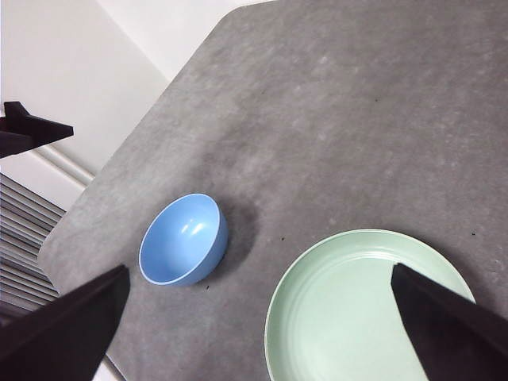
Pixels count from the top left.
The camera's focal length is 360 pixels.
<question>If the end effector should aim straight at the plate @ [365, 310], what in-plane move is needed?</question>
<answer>104 millimetres right; 170 millimetres down</answer>
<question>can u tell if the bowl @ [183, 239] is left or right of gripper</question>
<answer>Left</answer>
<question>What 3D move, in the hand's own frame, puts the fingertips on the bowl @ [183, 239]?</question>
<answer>114 millimetres left; 190 millimetres down; 366 millimetres forward</answer>
